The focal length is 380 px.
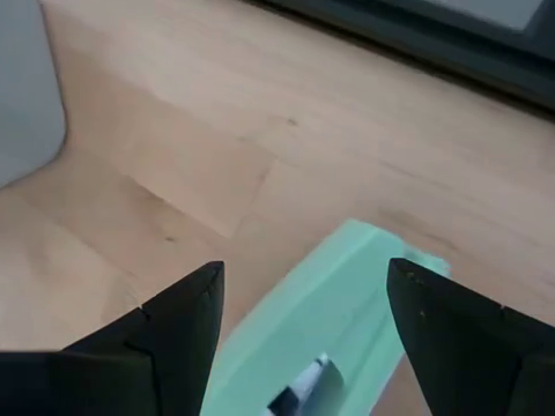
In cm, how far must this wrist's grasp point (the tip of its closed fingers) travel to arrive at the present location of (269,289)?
7.6

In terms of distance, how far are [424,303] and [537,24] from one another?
132mm

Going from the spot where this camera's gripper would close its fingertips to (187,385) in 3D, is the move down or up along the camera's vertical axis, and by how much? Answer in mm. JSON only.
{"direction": "down", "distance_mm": 17}

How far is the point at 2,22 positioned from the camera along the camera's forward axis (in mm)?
196

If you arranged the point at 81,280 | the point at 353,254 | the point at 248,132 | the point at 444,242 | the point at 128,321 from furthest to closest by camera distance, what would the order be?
the point at 81,280, the point at 248,132, the point at 444,242, the point at 353,254, the point at 128,321

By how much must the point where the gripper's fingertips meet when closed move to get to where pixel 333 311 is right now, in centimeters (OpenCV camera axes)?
(1.2, 1.8, 2.6)

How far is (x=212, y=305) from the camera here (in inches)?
3.52

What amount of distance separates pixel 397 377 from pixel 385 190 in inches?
3.27

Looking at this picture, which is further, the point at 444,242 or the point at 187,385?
the point at 444,242

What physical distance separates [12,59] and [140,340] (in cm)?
20.3

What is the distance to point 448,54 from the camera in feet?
0.511

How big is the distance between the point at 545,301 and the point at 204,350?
14.1 cm

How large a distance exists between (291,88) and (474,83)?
0.270 ft

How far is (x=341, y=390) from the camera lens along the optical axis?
0.140 metres

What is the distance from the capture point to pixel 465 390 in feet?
0.234

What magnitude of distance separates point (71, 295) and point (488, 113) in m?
0.237

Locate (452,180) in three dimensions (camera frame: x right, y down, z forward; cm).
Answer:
(7.6, -1.2, 16.3)

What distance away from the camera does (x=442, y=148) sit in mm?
165

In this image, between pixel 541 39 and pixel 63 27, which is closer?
pixel 541 39

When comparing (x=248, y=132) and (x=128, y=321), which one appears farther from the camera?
(x=248, y=132)

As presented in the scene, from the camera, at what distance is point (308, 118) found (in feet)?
0.600

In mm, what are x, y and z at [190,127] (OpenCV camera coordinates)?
(-47, -43, 201)

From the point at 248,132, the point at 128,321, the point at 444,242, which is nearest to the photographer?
the point at 128,321

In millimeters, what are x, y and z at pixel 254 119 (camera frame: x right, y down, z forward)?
(-12, -45, 191)

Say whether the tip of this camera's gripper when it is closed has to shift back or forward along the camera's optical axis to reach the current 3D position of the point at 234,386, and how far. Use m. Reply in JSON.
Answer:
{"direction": "forward", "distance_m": 0.025}

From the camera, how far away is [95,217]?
21.4cm

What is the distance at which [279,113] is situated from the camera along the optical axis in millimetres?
187
